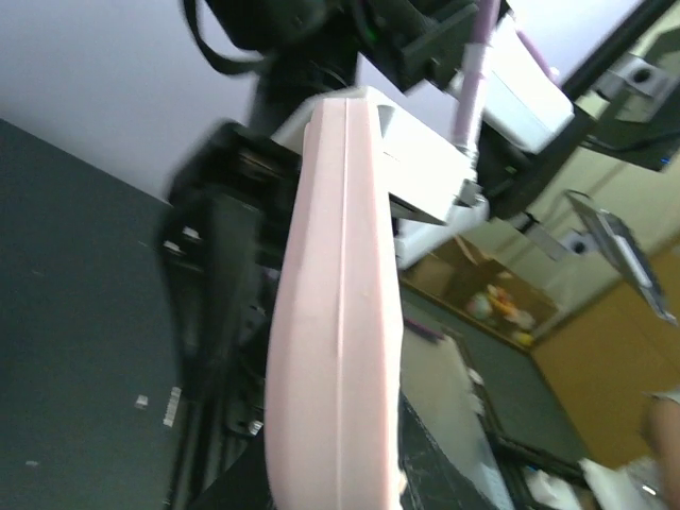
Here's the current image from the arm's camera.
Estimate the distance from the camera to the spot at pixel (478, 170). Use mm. approx. 407 mm
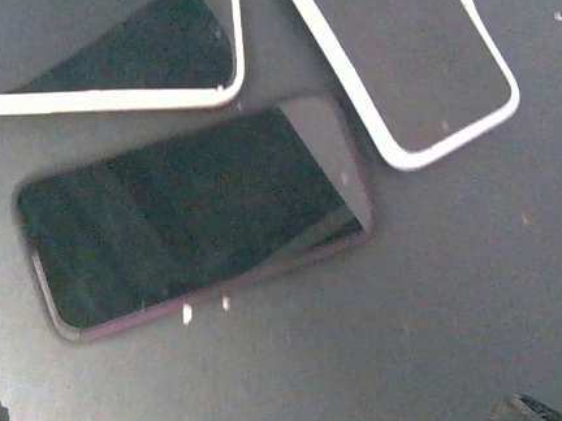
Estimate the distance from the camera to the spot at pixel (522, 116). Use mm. approx. 268 mm
